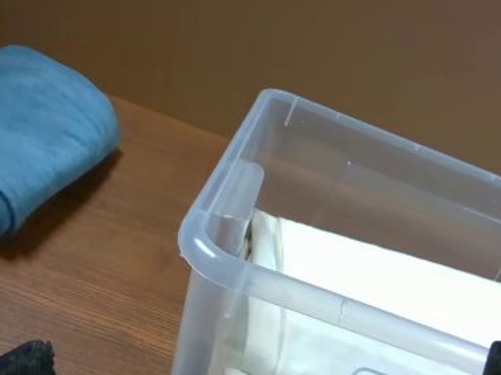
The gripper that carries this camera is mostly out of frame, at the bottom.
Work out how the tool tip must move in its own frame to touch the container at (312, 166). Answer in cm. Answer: 3.6 cm to the right, 8.3 cm down, 33.1 cm forward
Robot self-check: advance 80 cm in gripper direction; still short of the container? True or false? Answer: False
